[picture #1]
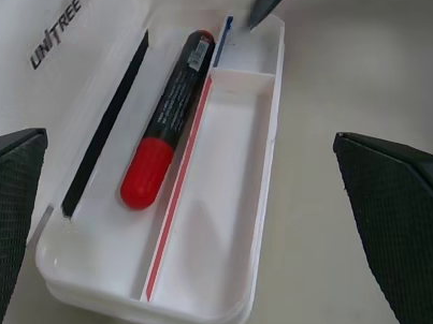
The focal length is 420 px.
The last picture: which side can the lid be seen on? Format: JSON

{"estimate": "left"}

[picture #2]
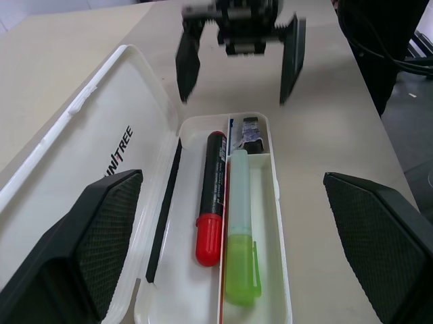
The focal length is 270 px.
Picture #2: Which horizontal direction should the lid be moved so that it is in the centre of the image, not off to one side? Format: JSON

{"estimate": "right"}

